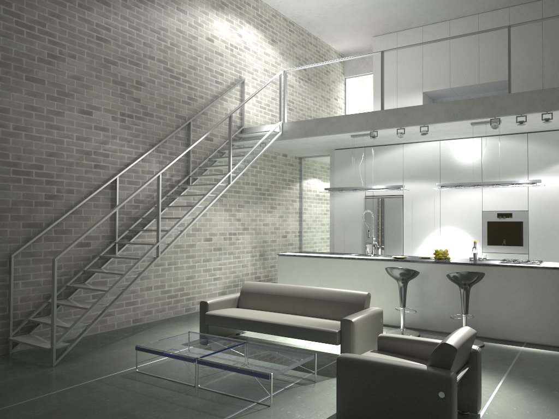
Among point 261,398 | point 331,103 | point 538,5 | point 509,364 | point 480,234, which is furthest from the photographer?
point 331,103

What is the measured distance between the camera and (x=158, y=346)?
16.0 feet

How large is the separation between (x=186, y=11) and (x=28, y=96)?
10.8 ft

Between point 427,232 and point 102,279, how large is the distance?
552cm

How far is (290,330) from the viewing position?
5217 mm

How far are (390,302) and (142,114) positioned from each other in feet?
15.1

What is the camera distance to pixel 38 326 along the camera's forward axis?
18.9ft

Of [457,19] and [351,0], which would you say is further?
[457,19]

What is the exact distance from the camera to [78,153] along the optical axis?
632cm

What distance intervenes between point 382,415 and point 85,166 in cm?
490

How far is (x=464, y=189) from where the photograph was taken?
27.5ft

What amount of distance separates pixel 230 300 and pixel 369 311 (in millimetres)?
1913

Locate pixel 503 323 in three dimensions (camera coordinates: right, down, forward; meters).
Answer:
(2.89, 1.48, 6.26)

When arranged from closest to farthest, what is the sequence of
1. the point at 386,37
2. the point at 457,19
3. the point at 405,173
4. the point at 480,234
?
the point at 480,234, the point at 405,173, the point at 457,19, the point at 386,37

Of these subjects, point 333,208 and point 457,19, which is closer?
point 333,208

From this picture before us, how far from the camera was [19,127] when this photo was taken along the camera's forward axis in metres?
5.67

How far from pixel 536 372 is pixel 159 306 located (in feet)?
16.8

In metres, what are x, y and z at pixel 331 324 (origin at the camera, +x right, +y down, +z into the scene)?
(0.56, 1.24, 5.20)

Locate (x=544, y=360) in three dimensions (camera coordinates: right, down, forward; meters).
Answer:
(2.93, 1.67, 5.36)

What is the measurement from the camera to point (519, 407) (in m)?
3.99

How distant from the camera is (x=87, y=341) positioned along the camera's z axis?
6087mm

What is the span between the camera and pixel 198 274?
8182mm

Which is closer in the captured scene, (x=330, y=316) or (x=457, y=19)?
(x=330, y=316)
